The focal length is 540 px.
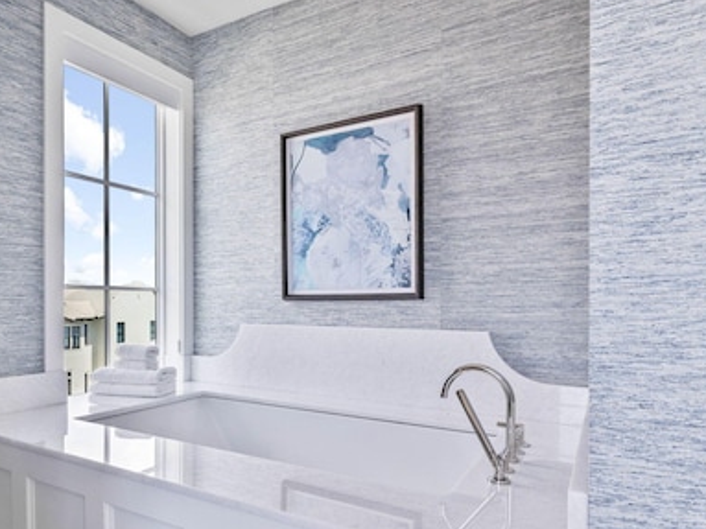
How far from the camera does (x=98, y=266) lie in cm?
264

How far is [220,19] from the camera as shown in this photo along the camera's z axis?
3041 mm

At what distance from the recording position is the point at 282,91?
9.53ft

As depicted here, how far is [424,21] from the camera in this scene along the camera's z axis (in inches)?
101

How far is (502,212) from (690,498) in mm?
1642

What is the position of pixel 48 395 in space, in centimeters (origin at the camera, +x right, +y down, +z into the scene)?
(-133, 57, 221)

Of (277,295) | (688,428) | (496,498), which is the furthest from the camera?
(277,295)

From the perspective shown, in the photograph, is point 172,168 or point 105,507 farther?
point 172,168

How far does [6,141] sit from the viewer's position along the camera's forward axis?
2.15 meters

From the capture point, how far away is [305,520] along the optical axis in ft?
3.87

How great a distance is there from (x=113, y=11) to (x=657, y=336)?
111 inches

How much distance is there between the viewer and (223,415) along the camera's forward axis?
8.70 feet

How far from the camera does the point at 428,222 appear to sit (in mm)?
2481

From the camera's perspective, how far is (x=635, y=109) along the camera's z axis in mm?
854

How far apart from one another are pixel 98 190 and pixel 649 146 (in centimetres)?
252

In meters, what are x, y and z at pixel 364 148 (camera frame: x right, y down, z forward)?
(0.04, -0.54, 2.64)

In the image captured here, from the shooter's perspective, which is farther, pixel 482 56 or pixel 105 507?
pixel 482 56

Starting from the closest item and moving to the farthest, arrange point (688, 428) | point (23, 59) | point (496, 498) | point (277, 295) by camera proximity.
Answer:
point (688, 428) → point (496, 498) → point (23, 59) → point (277, 295)

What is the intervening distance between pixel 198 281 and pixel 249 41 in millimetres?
1353

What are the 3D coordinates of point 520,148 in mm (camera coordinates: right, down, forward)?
(655, -456, 2318)

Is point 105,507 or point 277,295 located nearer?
point 105,507

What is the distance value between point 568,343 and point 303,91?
174 cm

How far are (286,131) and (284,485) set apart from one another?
1965 millimetres
